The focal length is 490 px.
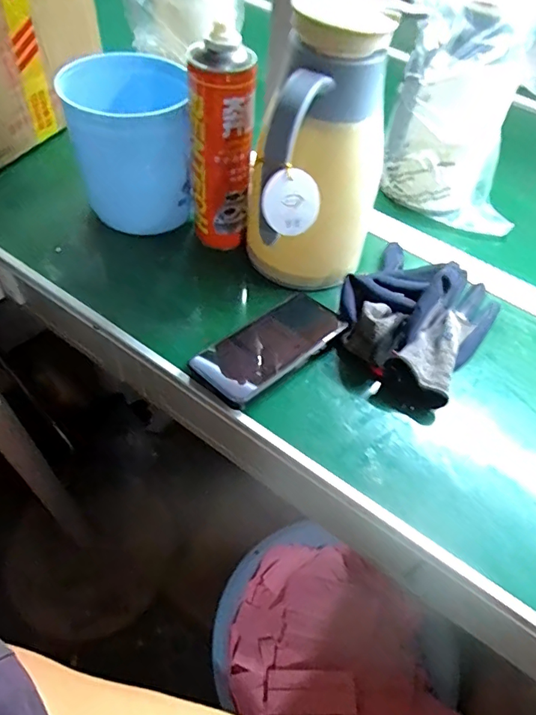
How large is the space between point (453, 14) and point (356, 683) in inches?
34.46

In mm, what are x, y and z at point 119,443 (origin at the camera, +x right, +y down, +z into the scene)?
(-337, 194, 1109)

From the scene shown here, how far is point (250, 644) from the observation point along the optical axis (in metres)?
0.743

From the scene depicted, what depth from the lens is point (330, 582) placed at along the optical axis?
0.810 meters

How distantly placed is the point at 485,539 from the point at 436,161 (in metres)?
0.452

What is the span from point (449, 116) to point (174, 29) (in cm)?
46.6

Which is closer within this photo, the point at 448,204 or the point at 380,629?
the point at 448,204

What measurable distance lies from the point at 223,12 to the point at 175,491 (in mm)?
866

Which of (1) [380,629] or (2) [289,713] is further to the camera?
(1) [380,629]

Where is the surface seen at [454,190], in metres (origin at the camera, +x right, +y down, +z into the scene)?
(0.253, -0.227, 0.662)

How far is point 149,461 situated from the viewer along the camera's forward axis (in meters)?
1.071

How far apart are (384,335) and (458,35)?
34.2 centimetres

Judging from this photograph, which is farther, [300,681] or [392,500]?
[300,681]

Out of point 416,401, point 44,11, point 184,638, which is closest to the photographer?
point 416,401

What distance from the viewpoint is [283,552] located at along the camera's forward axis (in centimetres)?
82.7

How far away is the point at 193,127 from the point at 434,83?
284 mm

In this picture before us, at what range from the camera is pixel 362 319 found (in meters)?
0.504

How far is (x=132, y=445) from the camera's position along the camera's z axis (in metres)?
1.118

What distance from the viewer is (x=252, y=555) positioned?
74.9 cm

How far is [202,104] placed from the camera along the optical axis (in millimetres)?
468

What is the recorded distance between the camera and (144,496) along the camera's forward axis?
102.0cm

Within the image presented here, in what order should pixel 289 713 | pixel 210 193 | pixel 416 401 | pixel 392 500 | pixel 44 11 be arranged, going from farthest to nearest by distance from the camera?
1. pixel 289 713
2. pixel 44 11
3. pixel 210 193
4. pixel 416 401
5. pixel 392 500

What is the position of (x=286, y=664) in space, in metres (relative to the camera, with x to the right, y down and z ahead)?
(0.028, 0.461, 0.734)
